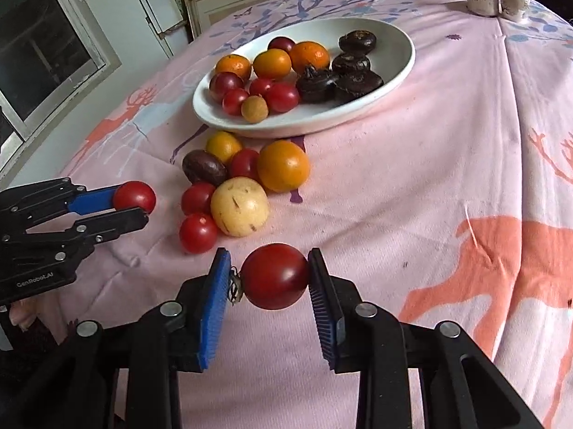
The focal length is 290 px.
Planning a pinch grasp: is the yellow fruit at (240, 207) narrower than the 0.057 m finger gap? -> Yes
What's the depth to the darker red tomato at (275, 276)? -> 0.111 m
What distance separates the yellow fruit at (240, 207) from the camera? -> 0.187 m
